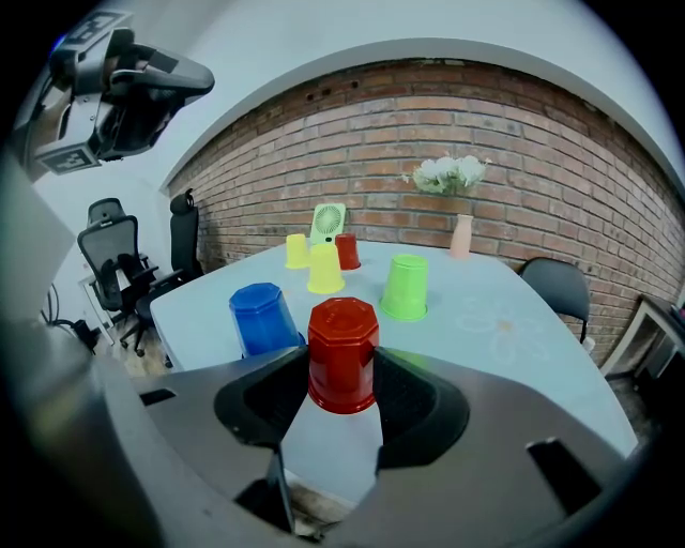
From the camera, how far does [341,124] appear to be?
1.568ft

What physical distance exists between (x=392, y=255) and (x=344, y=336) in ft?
1.33

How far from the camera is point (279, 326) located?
5.18 inches

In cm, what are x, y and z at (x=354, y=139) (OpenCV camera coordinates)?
(4.4, -46.7, 48.6)

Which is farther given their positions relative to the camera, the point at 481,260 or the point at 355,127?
the point at 355,127

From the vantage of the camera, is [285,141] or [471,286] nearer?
[471,286]

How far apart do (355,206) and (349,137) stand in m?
0.26

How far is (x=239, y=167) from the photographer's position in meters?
0.74

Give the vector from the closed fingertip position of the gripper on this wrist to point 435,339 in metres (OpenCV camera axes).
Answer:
(0.118, 0.030, 0.063)

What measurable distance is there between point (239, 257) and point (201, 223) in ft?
2.01

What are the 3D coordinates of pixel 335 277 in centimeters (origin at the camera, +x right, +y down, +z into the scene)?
(-1.2, 1.3, 28.2)

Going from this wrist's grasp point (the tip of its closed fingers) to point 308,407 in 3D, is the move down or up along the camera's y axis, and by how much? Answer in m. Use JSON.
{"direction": "down", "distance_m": 0.061}

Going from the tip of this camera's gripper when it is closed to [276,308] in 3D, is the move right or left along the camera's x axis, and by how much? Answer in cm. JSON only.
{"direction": "left", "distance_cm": 4.8}

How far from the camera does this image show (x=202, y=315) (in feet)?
0.70

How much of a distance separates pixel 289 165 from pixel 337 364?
30.60 inches

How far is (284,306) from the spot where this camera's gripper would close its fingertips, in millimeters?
60

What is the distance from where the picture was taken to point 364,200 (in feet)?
1.83

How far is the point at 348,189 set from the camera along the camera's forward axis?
1.856ft

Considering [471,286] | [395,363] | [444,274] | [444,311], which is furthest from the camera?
[444,274]

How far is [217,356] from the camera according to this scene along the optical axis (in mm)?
148

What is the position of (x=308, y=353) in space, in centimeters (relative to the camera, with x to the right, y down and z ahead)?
(-2.2, 5.4, 9.6)

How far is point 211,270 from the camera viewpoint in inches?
51.70

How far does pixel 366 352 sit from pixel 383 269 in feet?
0.97

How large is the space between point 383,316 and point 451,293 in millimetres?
146

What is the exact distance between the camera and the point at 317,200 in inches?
24.86

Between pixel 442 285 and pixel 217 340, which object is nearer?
pixel 217 340

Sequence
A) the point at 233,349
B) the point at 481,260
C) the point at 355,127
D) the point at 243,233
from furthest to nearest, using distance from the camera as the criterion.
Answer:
the point at 243,233 > the point at 355,127 > the point at 481,260 > the point at 233,349
